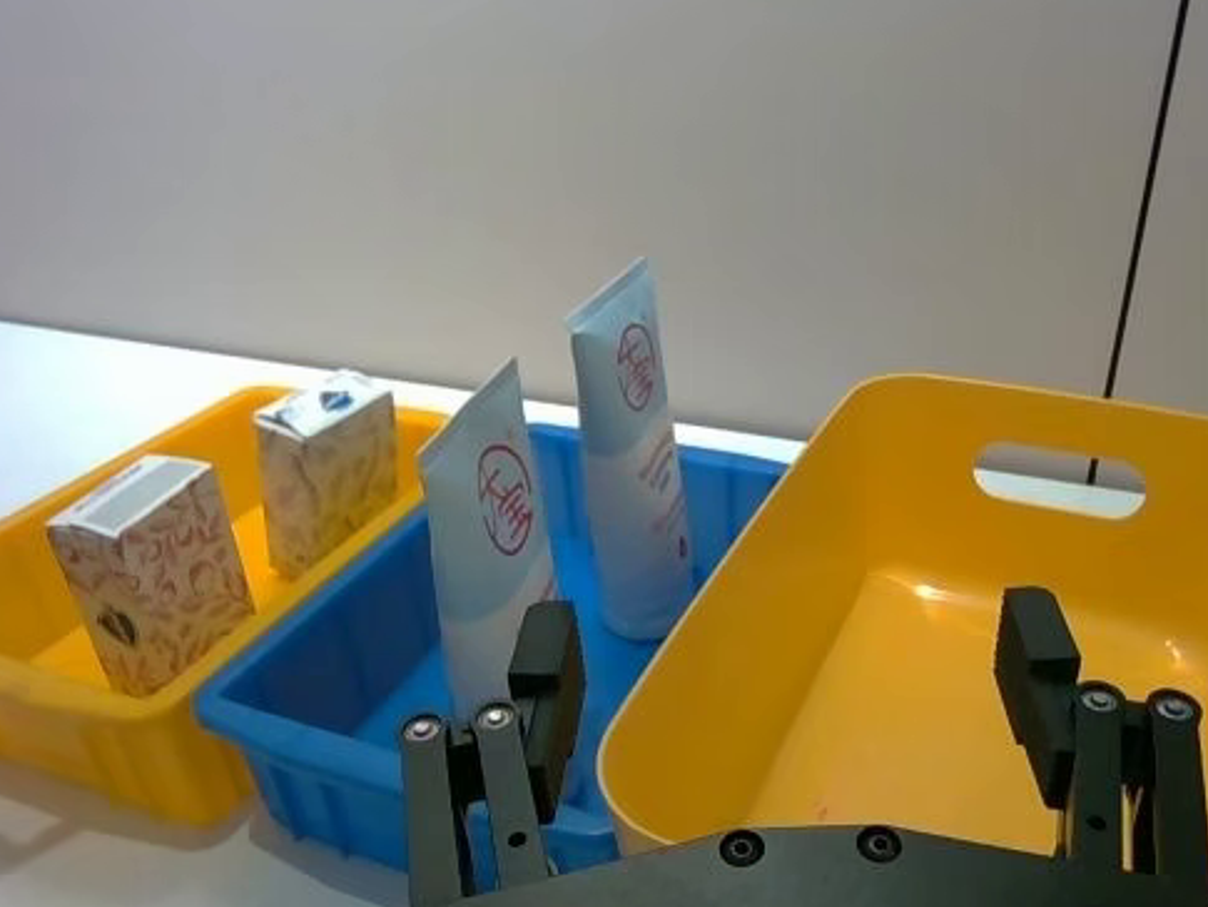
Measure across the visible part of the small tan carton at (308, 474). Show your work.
True size ≈ 6.4 cm
Edge pixels: (262, 477), (394, 470)
Size in pixels = √((394 - 262)² + (477 - 470)²) = 132 px
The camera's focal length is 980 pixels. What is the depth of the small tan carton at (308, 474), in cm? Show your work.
Distance = focal length × true size / size in pixels = 980 × 6.4 / 132 = 47.5 cm
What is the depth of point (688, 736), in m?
0.319
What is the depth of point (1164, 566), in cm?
43.2
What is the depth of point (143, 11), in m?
0.630
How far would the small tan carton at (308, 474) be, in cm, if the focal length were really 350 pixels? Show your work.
Distance = focal length × true size / size in pixels = 350 × 6.4 / 132 = 17.0 cm
